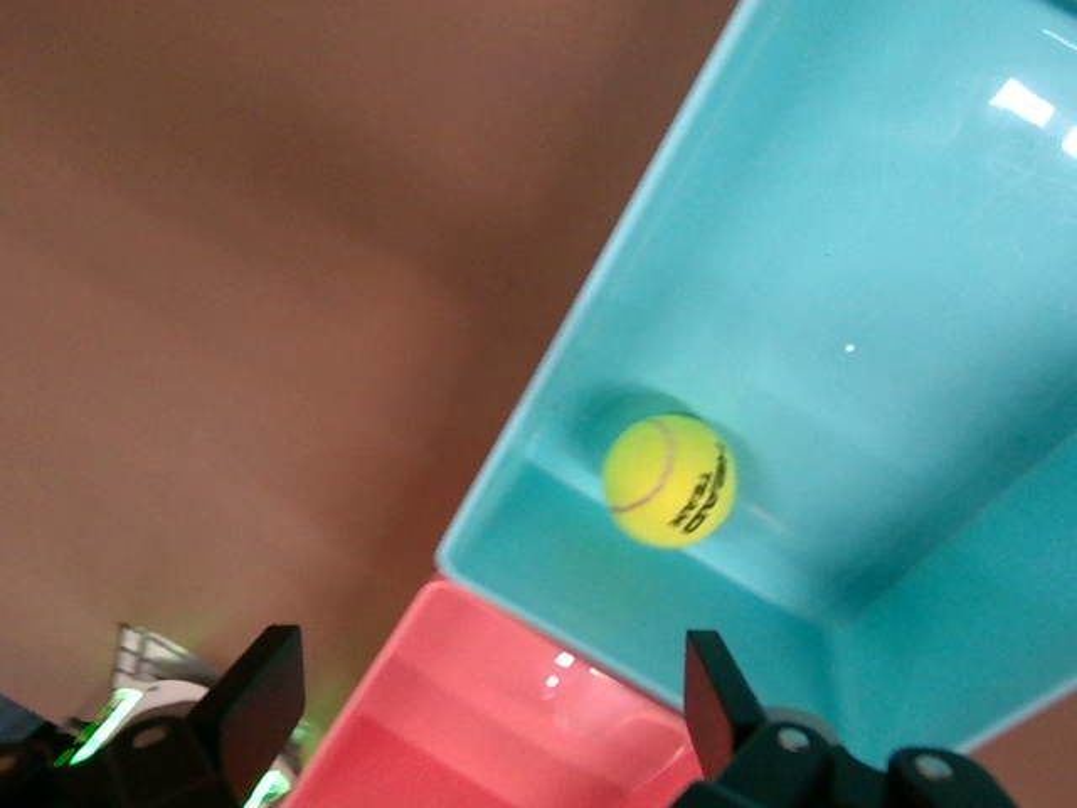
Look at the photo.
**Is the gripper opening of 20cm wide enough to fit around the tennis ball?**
Yes

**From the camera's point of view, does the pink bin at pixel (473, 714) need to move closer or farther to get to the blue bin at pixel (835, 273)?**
closer

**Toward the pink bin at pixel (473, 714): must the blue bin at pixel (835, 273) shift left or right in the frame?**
left

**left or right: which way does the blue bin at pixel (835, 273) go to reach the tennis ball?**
left

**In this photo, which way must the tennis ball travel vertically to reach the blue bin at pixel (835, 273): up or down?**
up

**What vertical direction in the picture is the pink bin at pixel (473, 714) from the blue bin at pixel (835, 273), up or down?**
down

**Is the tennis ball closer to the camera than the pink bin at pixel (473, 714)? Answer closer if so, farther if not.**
closer

